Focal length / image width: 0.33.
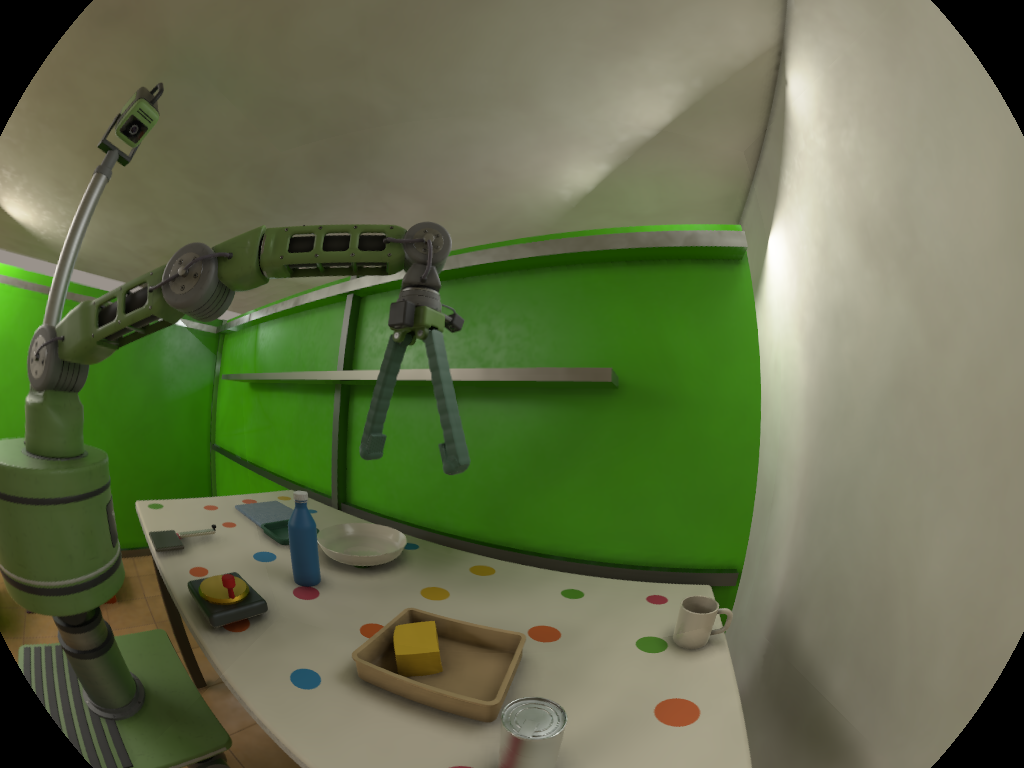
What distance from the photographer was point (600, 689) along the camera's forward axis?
0.364 m

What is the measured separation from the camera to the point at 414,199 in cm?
128.0

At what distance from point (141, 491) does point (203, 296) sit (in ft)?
8.439

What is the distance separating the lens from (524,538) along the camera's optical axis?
954 millimetres

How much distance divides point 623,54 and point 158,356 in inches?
120.40

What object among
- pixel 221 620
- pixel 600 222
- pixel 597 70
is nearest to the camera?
pixel 221 620

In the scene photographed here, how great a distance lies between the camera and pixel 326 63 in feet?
1.752

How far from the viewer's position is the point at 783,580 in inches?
25.38

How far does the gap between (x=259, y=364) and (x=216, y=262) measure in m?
1.735

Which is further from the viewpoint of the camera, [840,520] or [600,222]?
[600,222]

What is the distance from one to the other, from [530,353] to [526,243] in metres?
0.334

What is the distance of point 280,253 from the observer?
1.286 feet

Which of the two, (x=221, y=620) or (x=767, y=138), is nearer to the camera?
(x=221, y=620)

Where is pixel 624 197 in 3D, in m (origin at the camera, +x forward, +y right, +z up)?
(1.191, 0.454, 0.752)

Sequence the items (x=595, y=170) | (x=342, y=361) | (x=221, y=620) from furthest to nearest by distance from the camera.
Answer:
(x=342, y=361)
(x=595, y=170)
(x=221, y=620)

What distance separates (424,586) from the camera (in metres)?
0.699

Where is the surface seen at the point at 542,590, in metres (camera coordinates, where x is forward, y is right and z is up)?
(0.722, 0.074, -0.498)

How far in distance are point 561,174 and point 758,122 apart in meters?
0.734

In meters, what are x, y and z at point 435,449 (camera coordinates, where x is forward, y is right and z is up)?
(1.107, -0.254, -0.218)

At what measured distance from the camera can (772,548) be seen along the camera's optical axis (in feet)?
2.579

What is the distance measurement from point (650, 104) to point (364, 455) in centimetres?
112.5

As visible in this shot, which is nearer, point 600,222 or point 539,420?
point 539,420

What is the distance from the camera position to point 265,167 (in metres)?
0.911
